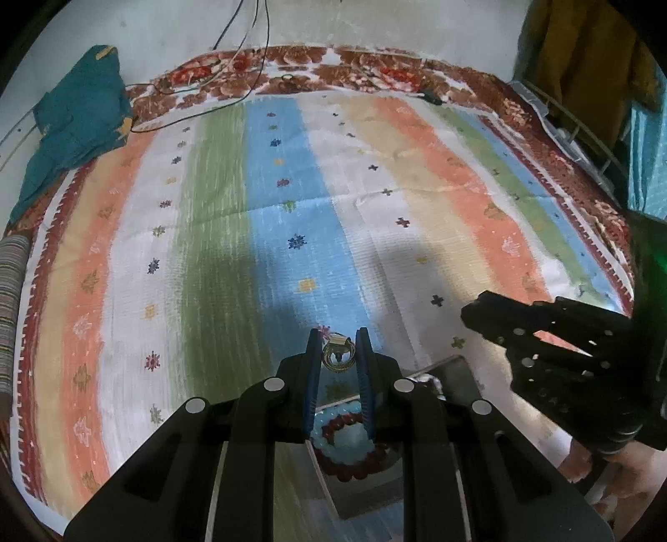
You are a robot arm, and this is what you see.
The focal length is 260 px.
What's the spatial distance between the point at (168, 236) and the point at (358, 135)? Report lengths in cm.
around 38.0 centimetres
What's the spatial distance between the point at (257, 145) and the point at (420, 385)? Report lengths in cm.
around 45.4 centimetres
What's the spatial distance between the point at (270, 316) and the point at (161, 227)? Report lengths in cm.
around 20.8 centimetres
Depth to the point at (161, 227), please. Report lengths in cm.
around 29.0 centimetres
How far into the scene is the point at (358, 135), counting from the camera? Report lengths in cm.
around 44.5 centimetres
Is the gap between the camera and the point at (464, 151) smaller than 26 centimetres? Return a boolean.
false
